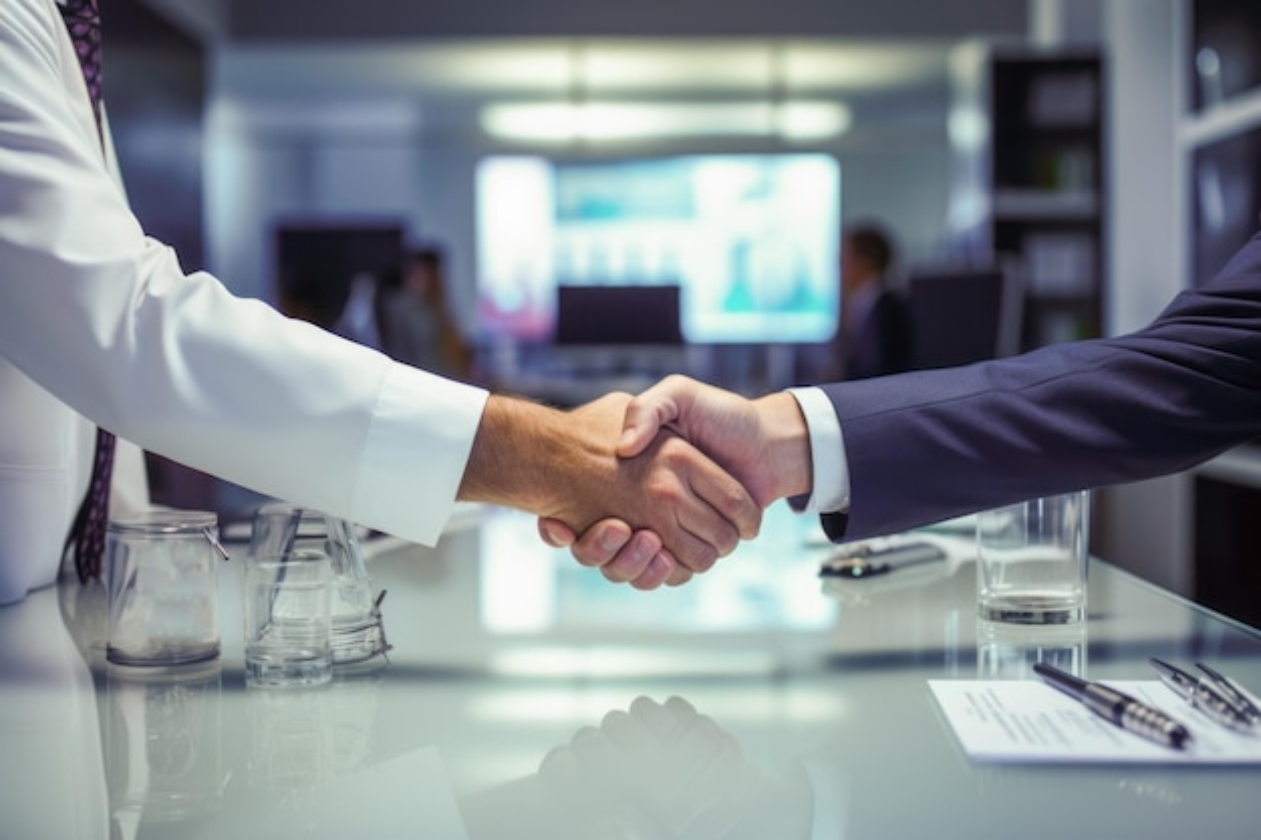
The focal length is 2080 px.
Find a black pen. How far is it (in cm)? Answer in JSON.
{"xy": [1118, 708], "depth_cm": 111.6}
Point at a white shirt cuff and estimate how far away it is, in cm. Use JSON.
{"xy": [824, 454], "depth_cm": 149.3}
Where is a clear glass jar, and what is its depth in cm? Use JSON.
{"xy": [164, 587], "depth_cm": 126.5}
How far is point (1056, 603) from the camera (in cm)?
138.6
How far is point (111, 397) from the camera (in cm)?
133.0
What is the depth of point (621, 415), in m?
1.575
